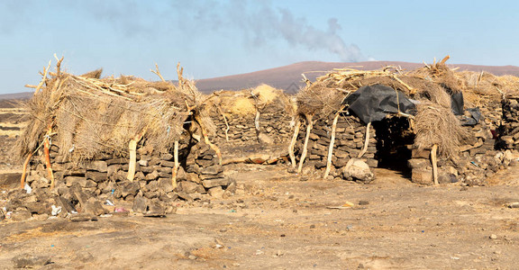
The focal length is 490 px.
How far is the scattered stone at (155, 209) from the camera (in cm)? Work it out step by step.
Edges: (143, 213), (165, 213)
Actual span ≈ 41.8 cm
Span in pixels = 165 - 143 = 22 px
Depth = focal length · actual span / span in pixels = 490 · 41.8 / 22 = 931.0 cm
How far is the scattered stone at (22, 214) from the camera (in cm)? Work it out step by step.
Edges: (10, 216), (31, 214)
Actual span ≈ 36.8 cm
Span in pixels = √((31 - 10)² + (216 - 214)²) = 21 px
Depth = focal length · actual span / span in pixels = 490 · 36.8 / 21 = 858.7 cm
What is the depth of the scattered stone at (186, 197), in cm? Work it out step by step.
Edges: (176, 192), (193, 200)
Actual span ≈ 42.2 cm
Span in pixels = √((193 - 176)² + (200 - 192)²) = 19 px
Depth = focal length · actual span / span in pixels = 490 · 42.2 / 19 = 1088.3 cm
